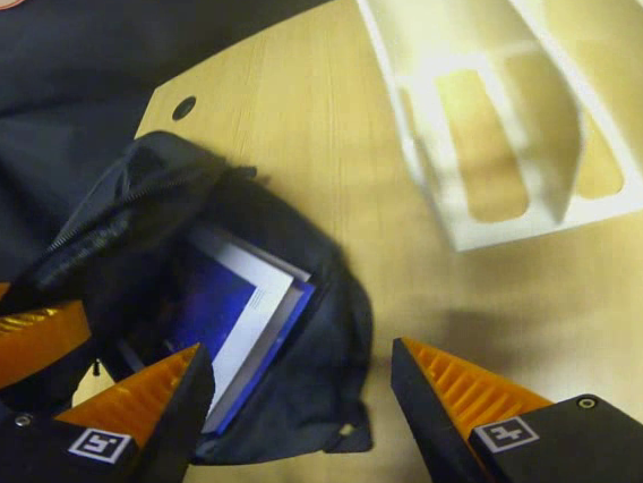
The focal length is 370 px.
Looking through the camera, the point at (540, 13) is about 0.228 m away.
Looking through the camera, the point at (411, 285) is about 0.259 m away.
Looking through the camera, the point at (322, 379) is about 0.240 m away.
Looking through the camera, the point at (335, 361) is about 0.243 m away.
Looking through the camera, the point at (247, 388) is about 0.238 m away.
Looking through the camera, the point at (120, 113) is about 0.658 m away.
